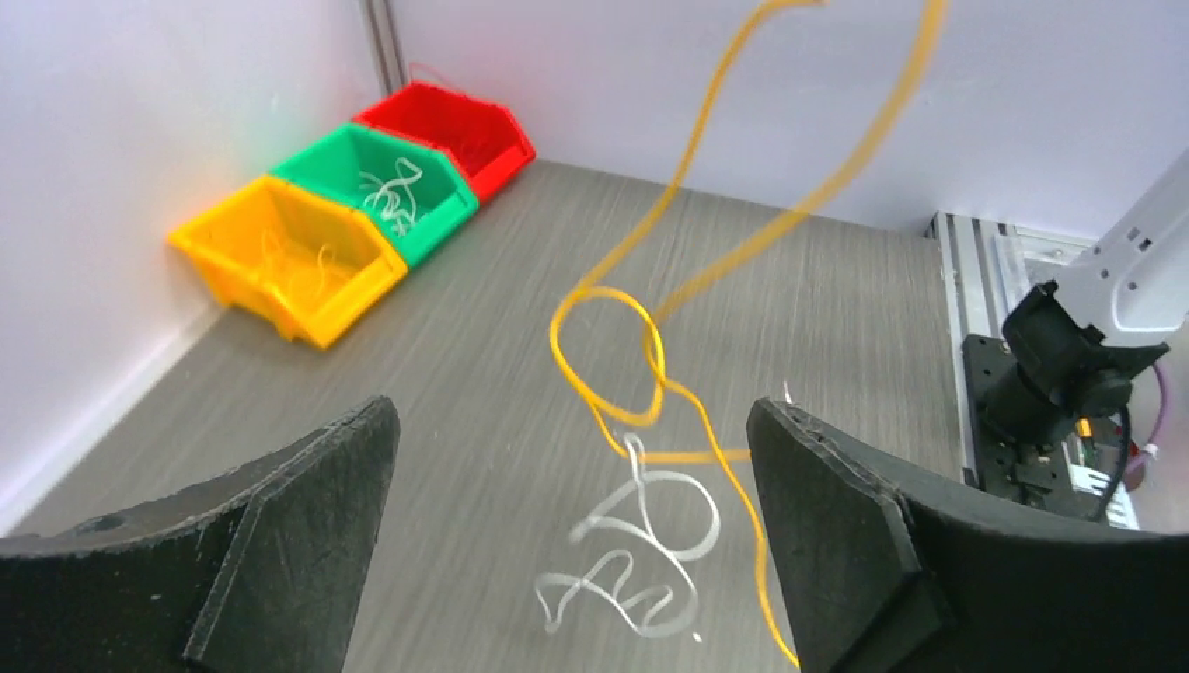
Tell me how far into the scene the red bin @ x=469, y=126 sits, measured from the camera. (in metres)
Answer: 0.764 metres.
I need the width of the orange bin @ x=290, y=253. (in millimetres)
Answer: 135 millimetres.
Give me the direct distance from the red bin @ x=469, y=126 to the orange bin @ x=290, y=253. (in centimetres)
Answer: 26.7 centimetres.
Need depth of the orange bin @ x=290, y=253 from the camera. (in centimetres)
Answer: 65.7 centimetres.
